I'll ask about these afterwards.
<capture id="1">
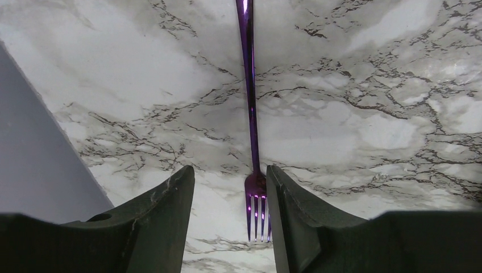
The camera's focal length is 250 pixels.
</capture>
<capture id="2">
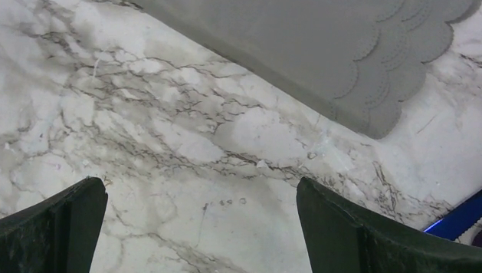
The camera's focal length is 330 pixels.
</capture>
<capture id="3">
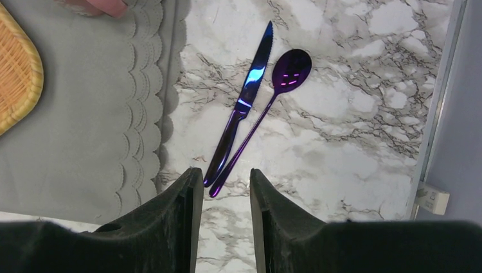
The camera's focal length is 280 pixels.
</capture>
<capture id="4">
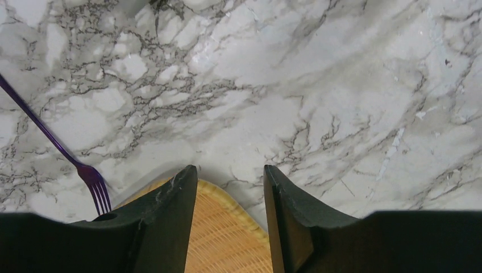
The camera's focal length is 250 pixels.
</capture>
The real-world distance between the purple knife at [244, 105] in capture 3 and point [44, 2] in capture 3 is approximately twenty-six centimetres.
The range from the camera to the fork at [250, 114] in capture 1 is sixteen centimetres.
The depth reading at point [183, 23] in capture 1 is fourteen centimetres.
